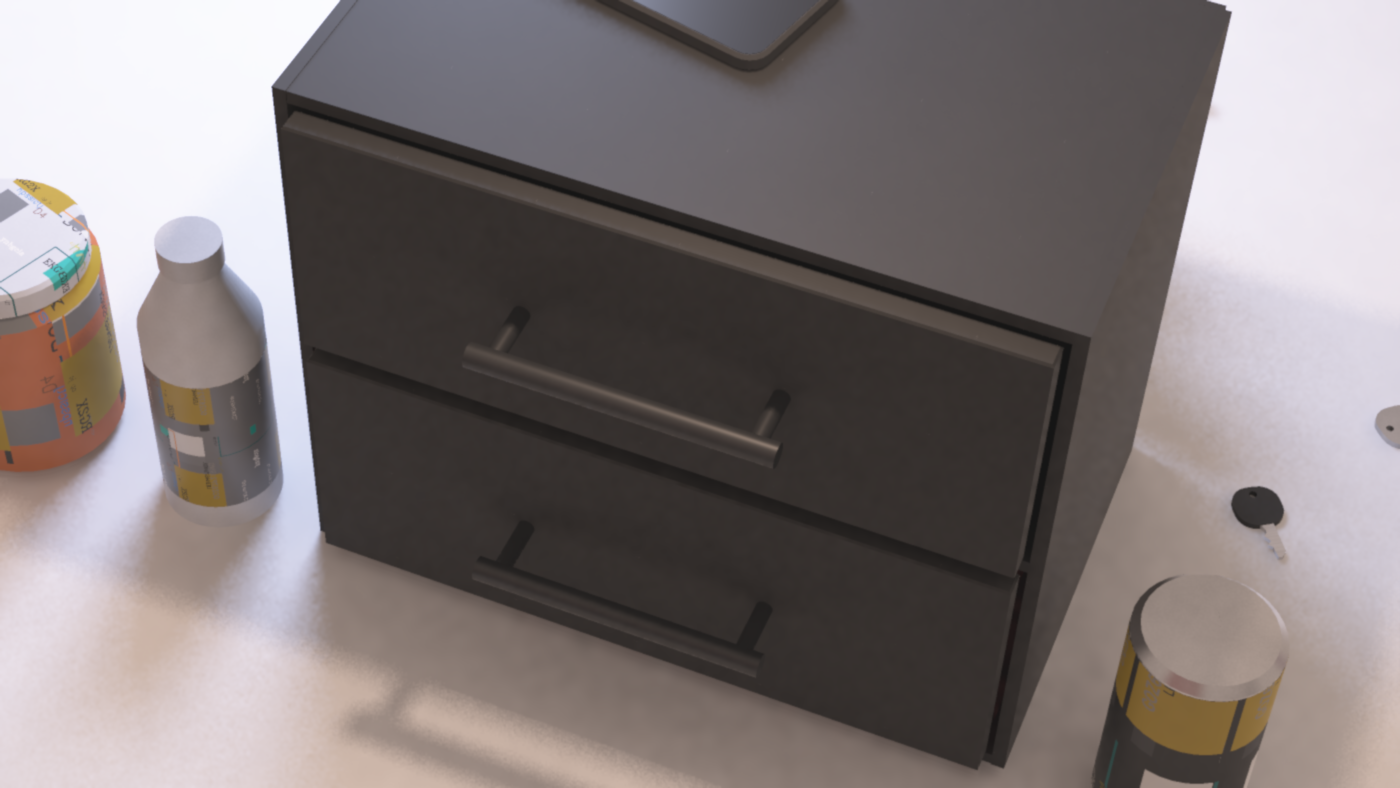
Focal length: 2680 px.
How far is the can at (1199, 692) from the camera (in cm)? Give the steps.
Physical span: about 6.4 cm
Opposite edges: (1117, 672), (1271, 710)
Span in the image = sqrt((1271 - 1117)^2 + (710 - 672)^2) = 159 px
Depth = focal length * physical span / span in the image = 2680 * 6.4 / 159 = 107.9 cm
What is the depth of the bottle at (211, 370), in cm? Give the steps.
Physical span: about 5.6 cm
Opposite edges: (146, 381), (269, 361)
Span in the image = sqrt((269 - 146)^2 + (381 - 361)^2) = 125 px
Depth = focal length * physical span / span in the image = 2680 * 5.6 / 125 = 120.1 cm
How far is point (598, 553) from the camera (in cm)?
119.1
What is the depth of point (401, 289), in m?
1.117
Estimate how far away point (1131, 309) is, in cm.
111.2
